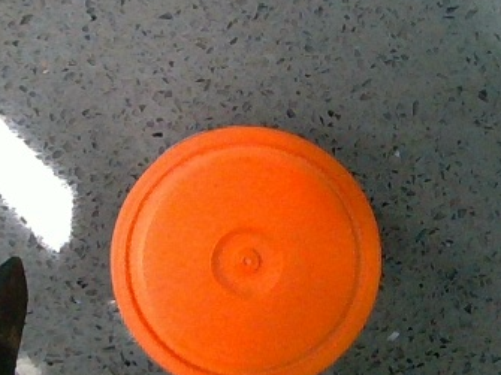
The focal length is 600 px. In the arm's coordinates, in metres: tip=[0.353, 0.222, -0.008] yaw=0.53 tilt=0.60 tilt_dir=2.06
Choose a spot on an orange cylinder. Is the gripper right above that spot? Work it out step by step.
Orange cylinder: at (247, 259)
Going straight down, the gripper lands at: (257, 273)
Error right in the image: about -0.002 m
Error up in the image: about 0.002 m
Image right, in the arm's axes = (cos(yaw), sin(yaw)) = (cos(0.53), sin(0.53)) = (0.863, 0.506)
Image up, in the arm's axes = (-sin(yaw), cos(yaw)) = (-0.506, 0.863)
Move = error right * image right + error up * image up = -0.002 * (0.863, 0.506) + 0.002 * (-0.506, 0.863) = (-0.003, 0.001) m
Goal = tip + move = (0.353, 0.222) + (-0.003, 0.001) = (0.350, 0.223) m
Distance to move = sqrt((-0.003)^2 + 0.001^2) = 0.003 m
Lined up (within 0.02 m)? 0.003 < 0.02, so yes
